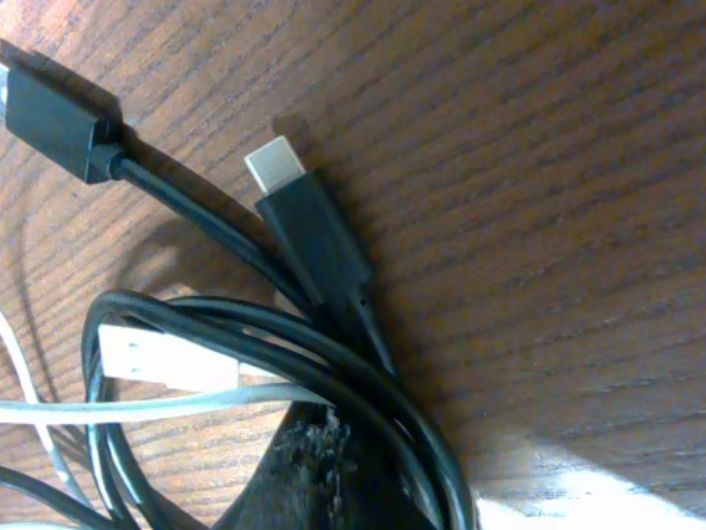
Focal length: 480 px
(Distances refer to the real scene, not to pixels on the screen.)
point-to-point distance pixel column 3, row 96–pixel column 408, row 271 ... 0.098 meters.
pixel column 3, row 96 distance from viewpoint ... 0.100 meters.
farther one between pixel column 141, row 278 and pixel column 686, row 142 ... Pixel column 141, row 278.
